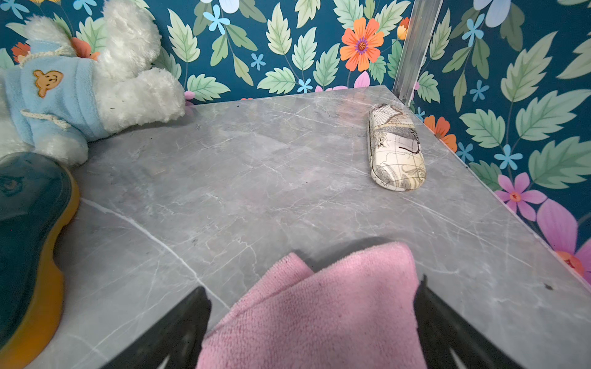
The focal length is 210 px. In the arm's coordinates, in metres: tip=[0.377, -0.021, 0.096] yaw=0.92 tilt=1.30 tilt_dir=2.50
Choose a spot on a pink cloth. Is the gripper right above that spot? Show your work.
Pink cloth: at (335, 318)
Spot straight below the gripper: (307, 331)
Error right in the picture ≈ 0.017 m
Error up in the picture ≈ 0.007 m
Picture right, in the arm's axes = (cos(yaw), sin(yaw)) = (cos(0.92), sin(0.92)) = (0.606, 0.796)
Picture up, in the arm's axes = (-sin(yaw), cos(yaw)) = (-0.796, 0.606)
Move = error right × picture right + error up × picture up = 0.017 × (0.606, 0.796) + 0.007 × (-0.796, 0.606) = (0.005, 0.018) m
Target = tip + move = (0.377, -0.021) + (0.005, 0.018) = (0.382, -0.003) m
Distance to move = √(0.005² + 0.018²) = 0.019 m
Lined up (within 0.02 m)? 0.019 < 0.02, so yes
